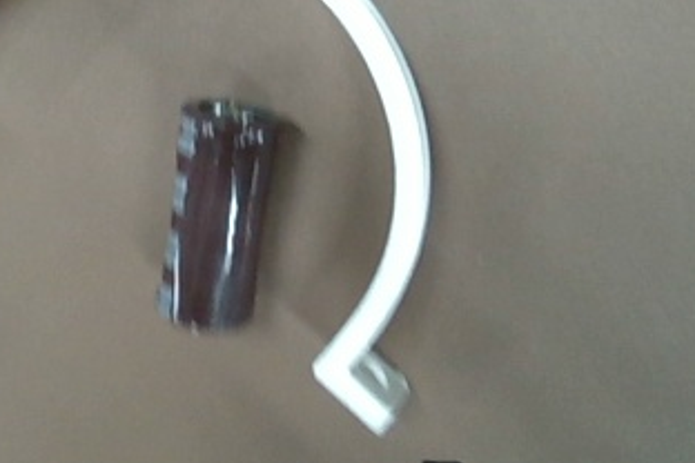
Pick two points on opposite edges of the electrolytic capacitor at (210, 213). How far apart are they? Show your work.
Actual span ~ 2.5 cm
Edge pixels: (172, 206), (262, 223)
Span in the image = sqrt((262 - 172)**2 + (223 - 206)**2) = 92 px
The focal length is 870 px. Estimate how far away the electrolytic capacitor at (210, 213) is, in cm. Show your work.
Distance = focal length * actual span / span in the image = 870 * 2.5 / 92 = 23.6 cm
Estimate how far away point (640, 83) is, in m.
0.225
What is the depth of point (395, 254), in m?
0.229
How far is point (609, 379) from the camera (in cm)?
24.4
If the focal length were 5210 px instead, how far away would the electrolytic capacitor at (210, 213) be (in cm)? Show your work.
Distance = focal length * actual span / span in the image = 5210 * 2.5 / 92 = 141.6 cm
